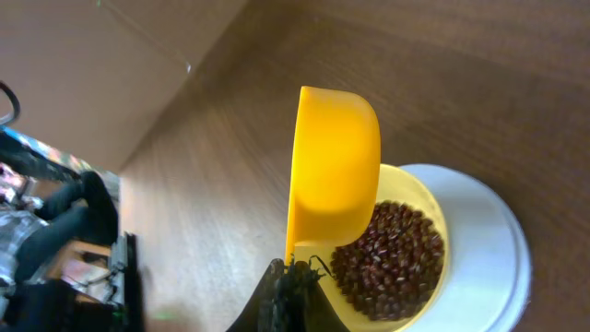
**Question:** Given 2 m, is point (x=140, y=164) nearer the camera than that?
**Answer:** Yes.

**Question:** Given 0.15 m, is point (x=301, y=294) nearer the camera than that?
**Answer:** Yes.

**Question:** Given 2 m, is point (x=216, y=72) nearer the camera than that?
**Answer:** Yes.

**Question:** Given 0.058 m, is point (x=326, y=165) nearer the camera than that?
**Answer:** No.

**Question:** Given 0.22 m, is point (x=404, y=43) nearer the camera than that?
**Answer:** No.

